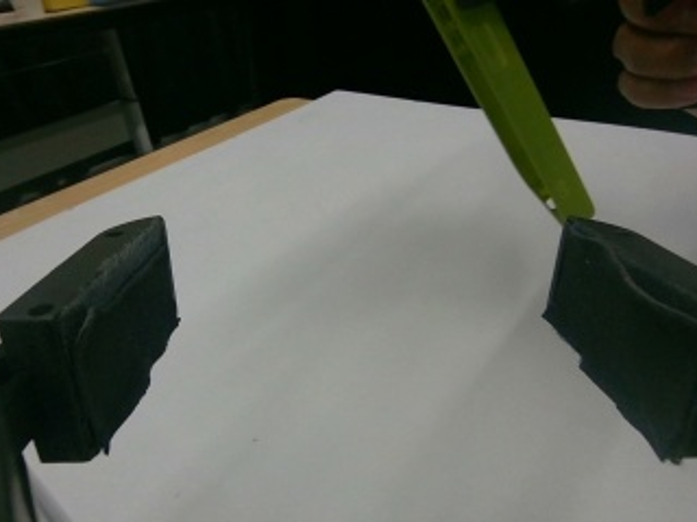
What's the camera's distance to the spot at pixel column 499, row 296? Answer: The depth is 28.7 cm.
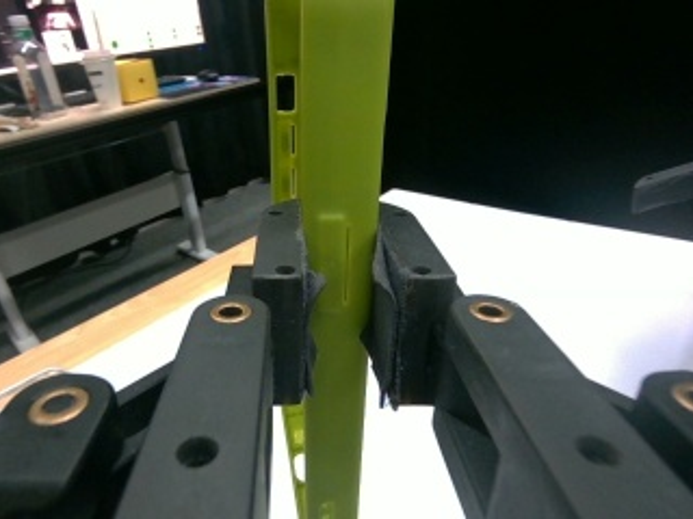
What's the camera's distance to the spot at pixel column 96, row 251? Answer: The depth is 204.4 cm.
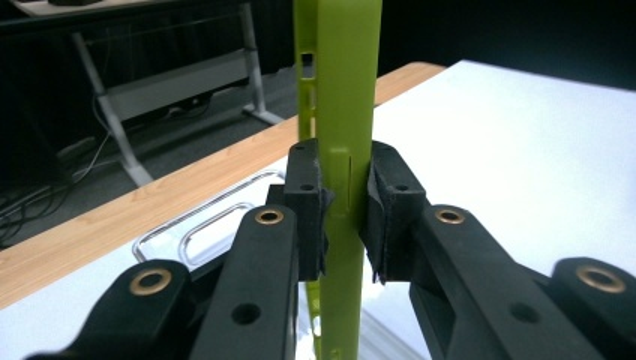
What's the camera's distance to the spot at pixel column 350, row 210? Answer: The depth is 9.9 cm.
